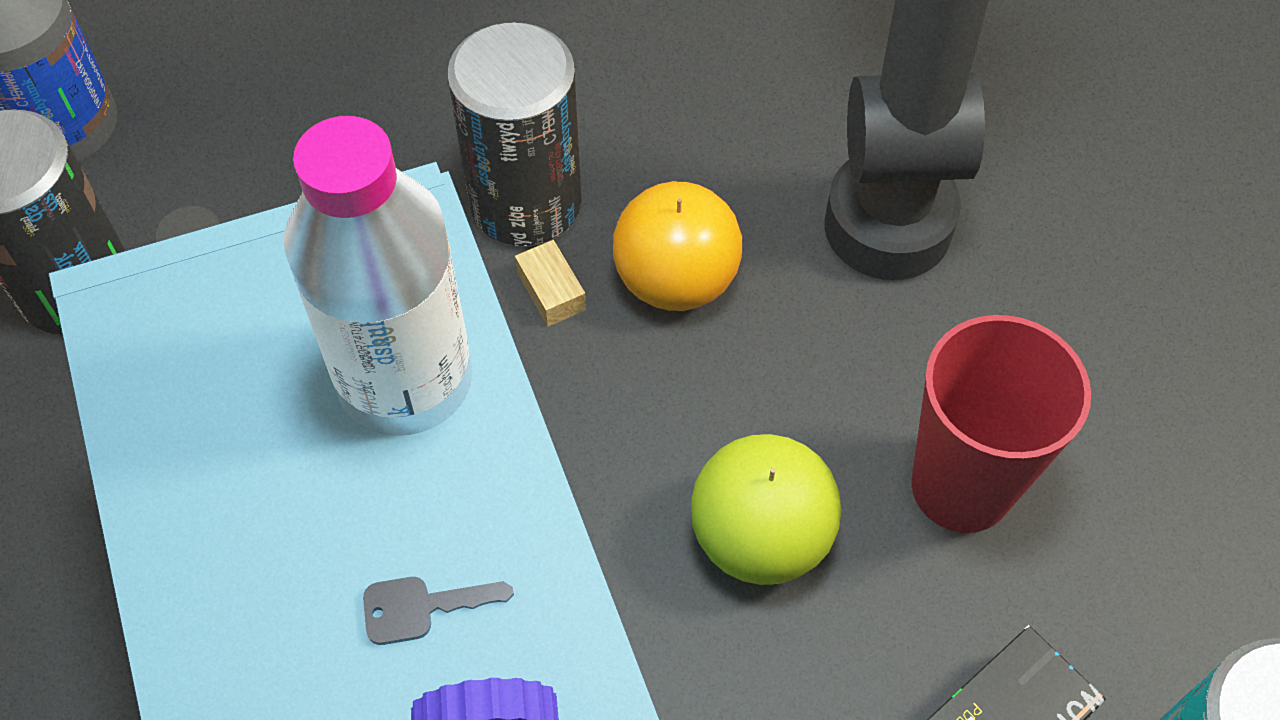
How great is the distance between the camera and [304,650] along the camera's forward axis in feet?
1.68

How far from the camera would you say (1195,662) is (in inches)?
28.31

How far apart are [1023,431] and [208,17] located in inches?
22.48

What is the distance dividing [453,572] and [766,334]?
33.1cm

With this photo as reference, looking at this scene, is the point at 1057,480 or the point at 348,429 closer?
the point at 348,429

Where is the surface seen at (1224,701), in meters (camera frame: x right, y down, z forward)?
(0.241, 0.141, 0.597)

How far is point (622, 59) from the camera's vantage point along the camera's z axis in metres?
0.92

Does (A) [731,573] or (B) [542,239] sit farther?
(B) [542,239]

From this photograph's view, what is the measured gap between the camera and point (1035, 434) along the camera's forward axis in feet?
2.38

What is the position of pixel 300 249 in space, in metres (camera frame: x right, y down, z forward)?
(-0.110, -0.036, 0.472)

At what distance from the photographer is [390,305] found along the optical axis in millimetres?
479

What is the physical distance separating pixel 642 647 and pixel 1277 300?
1.364 feet

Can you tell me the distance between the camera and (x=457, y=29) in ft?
3.04

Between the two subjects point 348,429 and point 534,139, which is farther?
point 534,139

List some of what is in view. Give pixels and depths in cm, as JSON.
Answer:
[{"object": "can", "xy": [517, 132], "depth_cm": 74.9}, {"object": "cup", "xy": [997, 408], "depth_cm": 74.3}]

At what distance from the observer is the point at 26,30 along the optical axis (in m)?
0.79

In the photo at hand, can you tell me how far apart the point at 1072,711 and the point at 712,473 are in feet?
0.65

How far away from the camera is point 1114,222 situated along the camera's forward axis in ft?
2.80
